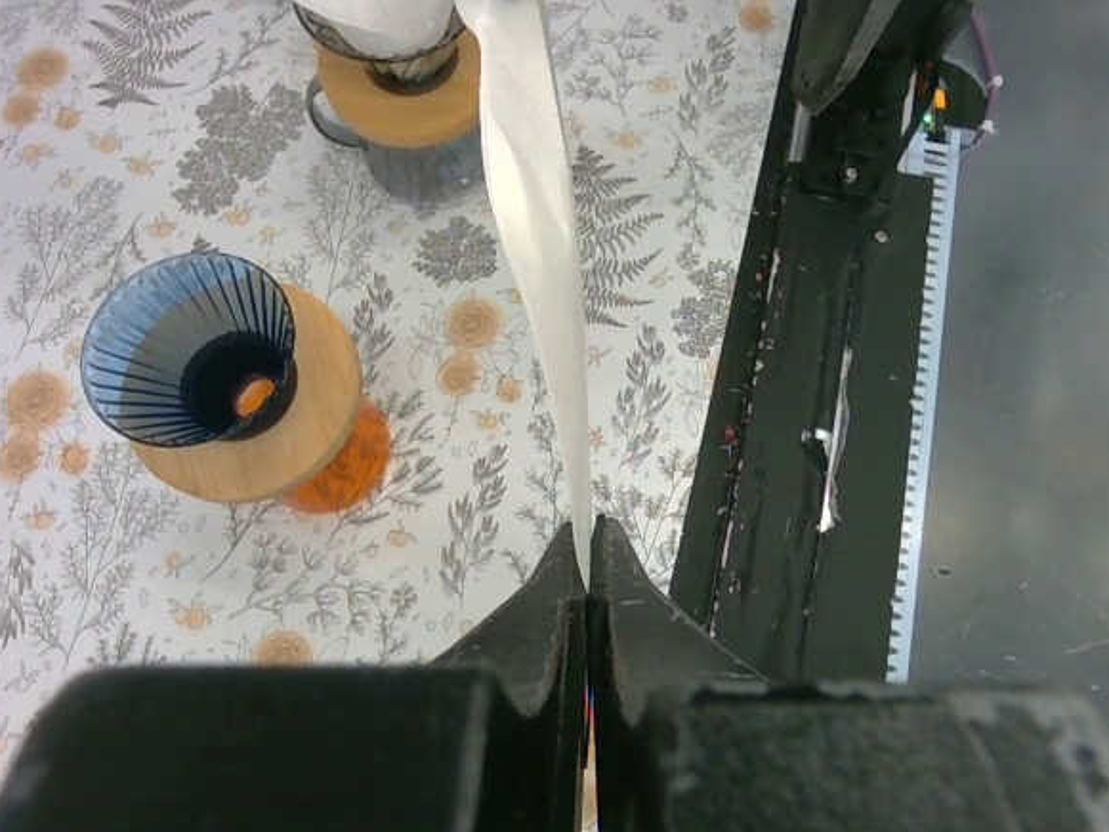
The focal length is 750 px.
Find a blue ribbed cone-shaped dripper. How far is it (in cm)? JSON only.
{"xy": [191, 334], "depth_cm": 37.5}
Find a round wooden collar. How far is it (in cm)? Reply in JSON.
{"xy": [258, 468], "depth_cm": 36.7}
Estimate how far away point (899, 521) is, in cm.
49.8
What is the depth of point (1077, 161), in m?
0.575
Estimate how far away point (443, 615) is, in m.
0.487
